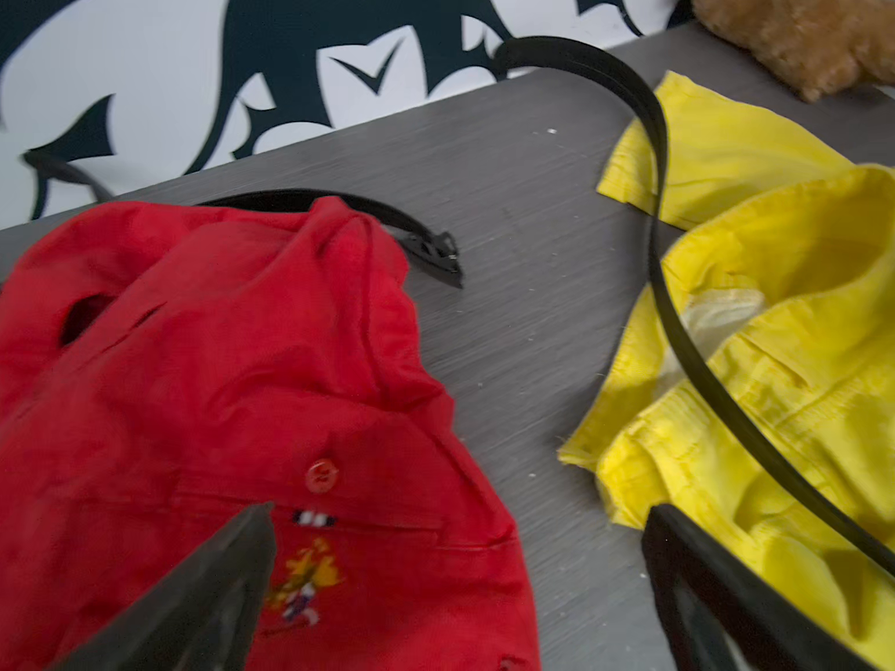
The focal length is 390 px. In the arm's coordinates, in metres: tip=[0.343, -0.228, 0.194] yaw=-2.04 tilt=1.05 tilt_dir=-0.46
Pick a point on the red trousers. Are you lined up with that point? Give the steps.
Red trousers: at (198, 367)
Where the gripper would land if it went straight down: (456, 555)
Offset right in the picture ≈ -0.111 m
Offset up in the picture ≈ 0.064 m
Picture right, in the arm's axes = (cos(yaw), sin(yaw)) = (cos(-2.04), sin(-2.04)) = (-0.452, -0.892)
Picture up, in the arm's axes = (-sin(yaw), cos(yaw)) = (0.892, -0.452)
Move = offset right × picture right + offset up × picture up = -0.111 × (-0.452, -0.892) + 0.064 × (0.892, -0.452) = (0.107, 0.070) m
Target = tip + move = (0.343, -0.228) + (0.107, 0.070) = (0.450, -0.158) m
Length of the move = √(0.107² + 0.070²) = 0.128 m
Lined up (within 0.02 m)? 0.128 ≥ 0.02, so no
